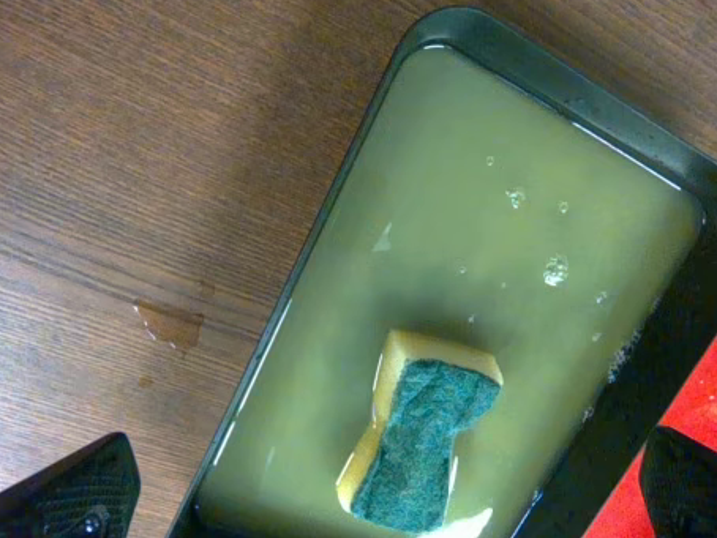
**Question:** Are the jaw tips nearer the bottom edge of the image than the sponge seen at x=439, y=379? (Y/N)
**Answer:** Y.

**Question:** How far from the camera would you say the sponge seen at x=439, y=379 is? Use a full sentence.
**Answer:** As far as I can tell, the sponge seen at x=439, y=379 is 23.1 cm from the camera.

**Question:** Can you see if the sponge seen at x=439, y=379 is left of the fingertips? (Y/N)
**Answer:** N

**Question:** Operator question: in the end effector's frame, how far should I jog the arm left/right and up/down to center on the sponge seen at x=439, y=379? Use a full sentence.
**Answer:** Aligning the claw with the sponge seen at x=439, y=379 in the gripper's frame takes 2.1 cm right and 7.1 cm down.

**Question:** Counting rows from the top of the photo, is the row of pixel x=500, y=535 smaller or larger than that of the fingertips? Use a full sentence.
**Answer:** The row number is larger for pixel x=500, y=535.

